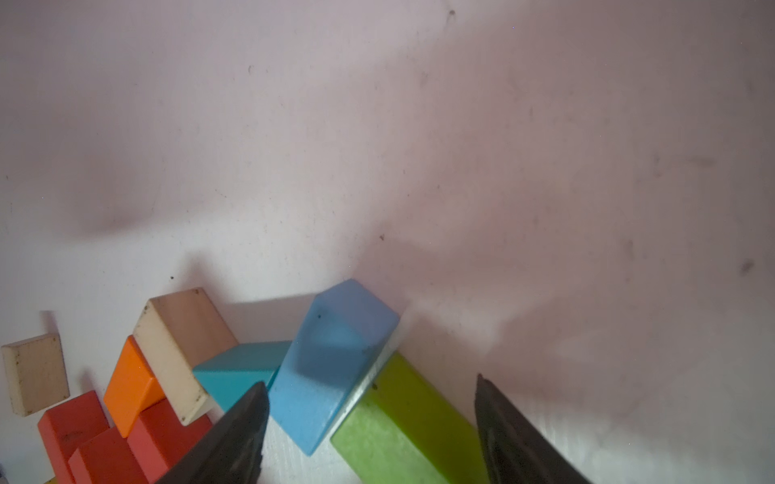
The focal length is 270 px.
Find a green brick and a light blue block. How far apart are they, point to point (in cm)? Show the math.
Green brick: pixel (405, 439), depth ≈ 9.5 cm
Light blue block: pixel (348, 326), depth ≈ 9.7 cm
Difference across the image ≈ 4.1 cm
Depth difference = 9.7 - 9.5 = 0.2 cm
Distance = √(difference across the image² + depth difference²) = √(4.1² + 0.2²) = 4.1 cm
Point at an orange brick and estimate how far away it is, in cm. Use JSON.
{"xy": [133, 392], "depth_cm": 15.9}
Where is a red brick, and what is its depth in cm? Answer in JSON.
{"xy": [71, 422], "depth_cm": 22.2}
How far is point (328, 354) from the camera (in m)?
0.101
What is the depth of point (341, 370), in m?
0.099
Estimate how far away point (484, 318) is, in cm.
10.6
